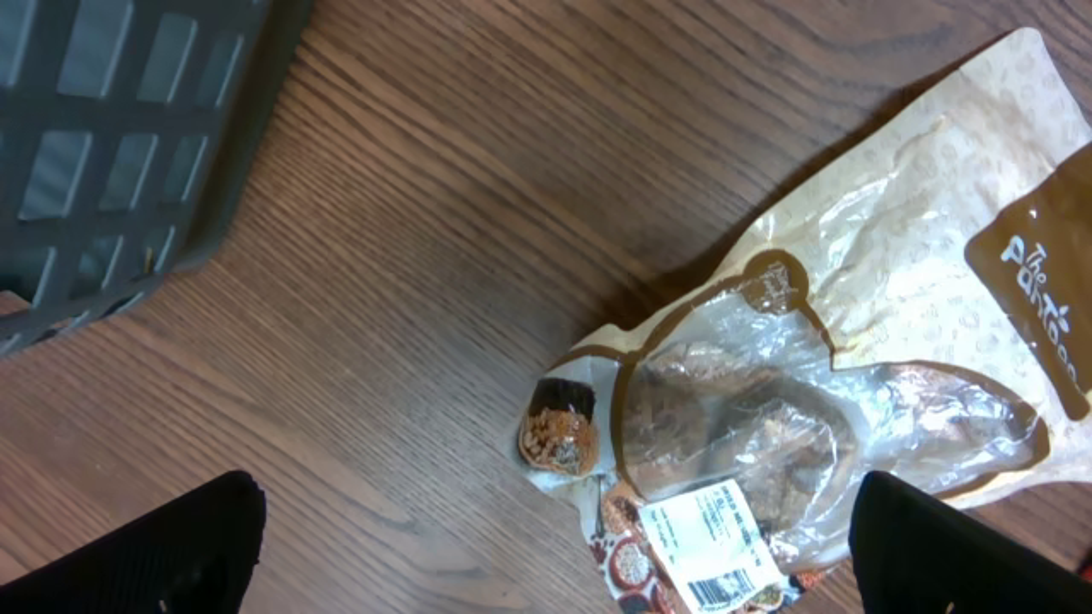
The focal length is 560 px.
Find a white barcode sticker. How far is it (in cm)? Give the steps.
Pixel: (707, 543)
Edge pixels: (666, 568), (756, 525)
Size in the image = sqrt((756 - 666)**2 + (568 - 525)**2) = 100 px
Physical size ~ 3.8 cm
Depth = focal length * physical size / size in the image = 560 * 3.8 / 100 = 21.3 cm
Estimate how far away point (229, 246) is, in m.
0.26
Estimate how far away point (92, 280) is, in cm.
18.5
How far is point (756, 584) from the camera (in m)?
0.21
